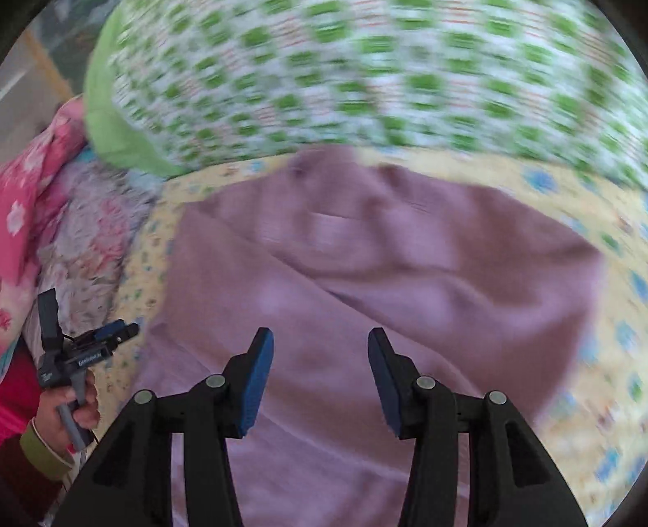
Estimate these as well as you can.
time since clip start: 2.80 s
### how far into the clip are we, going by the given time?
We are 2.80 s into the clip.

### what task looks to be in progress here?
Someone seems to be folding or straightening a garment on a bed using hand-held grippers.

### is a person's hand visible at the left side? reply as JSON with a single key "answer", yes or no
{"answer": "yes"}

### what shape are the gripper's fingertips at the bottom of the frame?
They taper to narrow, slanted tips.

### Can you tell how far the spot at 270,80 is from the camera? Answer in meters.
0.236

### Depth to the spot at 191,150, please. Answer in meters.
0.380

